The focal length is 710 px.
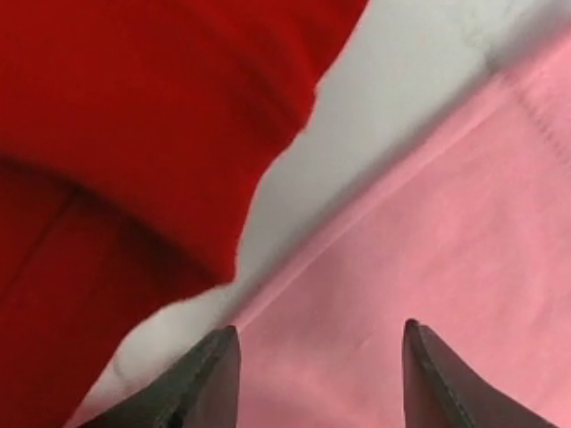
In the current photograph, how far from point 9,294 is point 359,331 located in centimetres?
10.4

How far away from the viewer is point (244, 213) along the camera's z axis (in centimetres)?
9.4

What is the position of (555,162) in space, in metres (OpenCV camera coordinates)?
(0.064, -0.012, 0.165)

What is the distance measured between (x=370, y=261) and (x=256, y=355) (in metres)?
0.035

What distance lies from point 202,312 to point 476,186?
70 mm

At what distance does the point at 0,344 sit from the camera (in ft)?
0.261

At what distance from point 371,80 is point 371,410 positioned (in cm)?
8.0

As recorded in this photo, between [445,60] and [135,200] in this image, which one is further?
[445,60]

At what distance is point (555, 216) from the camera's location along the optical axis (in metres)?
0.167

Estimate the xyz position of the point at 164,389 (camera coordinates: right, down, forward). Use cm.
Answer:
(-1.8, 2.6, 10.5)

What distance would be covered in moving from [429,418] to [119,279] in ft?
0.182

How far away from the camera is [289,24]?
0.265 feet

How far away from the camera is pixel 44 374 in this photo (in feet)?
0.283

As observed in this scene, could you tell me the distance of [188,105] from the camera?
7.8cm

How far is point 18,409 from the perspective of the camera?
0.280ft

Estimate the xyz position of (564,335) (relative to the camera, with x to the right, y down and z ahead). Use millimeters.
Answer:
(71, 31, 174)

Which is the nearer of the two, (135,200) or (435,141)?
(135,200)

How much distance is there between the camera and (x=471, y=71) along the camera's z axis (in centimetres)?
15.9

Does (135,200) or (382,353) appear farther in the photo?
(382,353)

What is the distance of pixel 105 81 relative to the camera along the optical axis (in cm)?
7.2

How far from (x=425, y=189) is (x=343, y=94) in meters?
0.029
